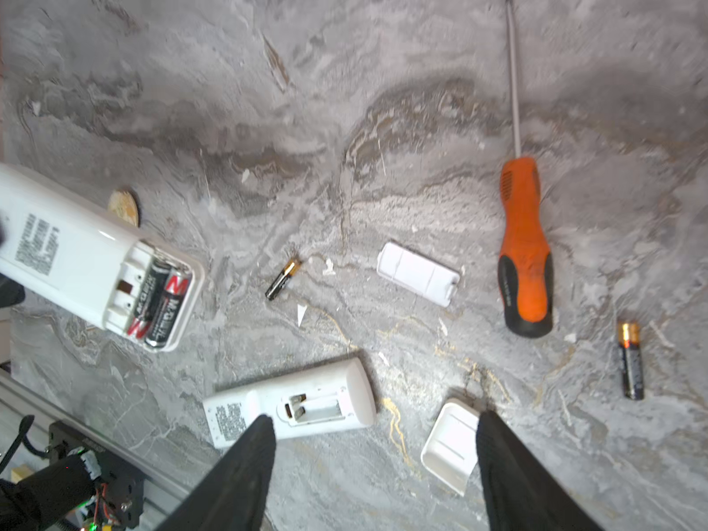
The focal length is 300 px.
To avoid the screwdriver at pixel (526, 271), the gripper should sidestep left.
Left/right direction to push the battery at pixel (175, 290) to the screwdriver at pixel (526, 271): right.
